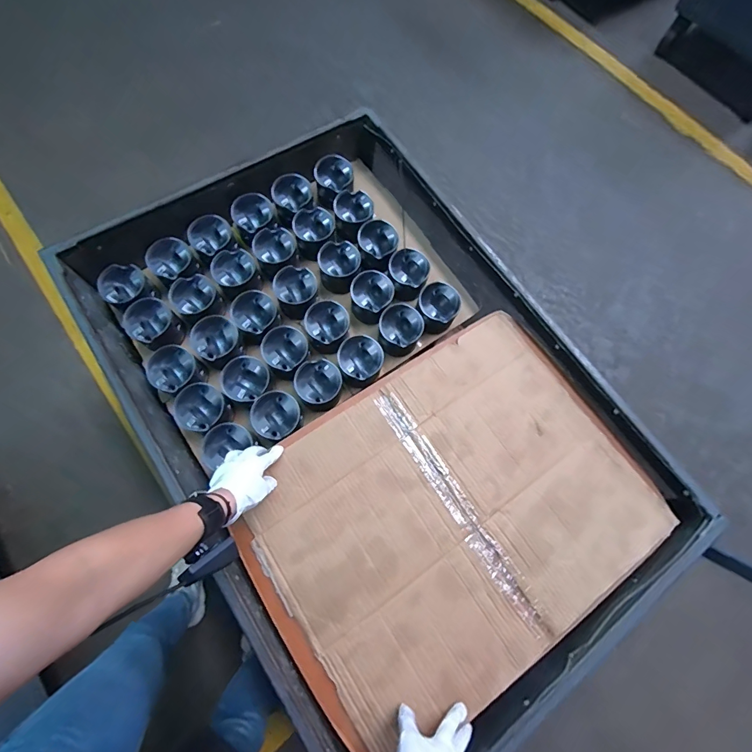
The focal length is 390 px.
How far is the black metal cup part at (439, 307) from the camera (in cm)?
85.2
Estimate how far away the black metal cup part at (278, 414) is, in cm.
74.9
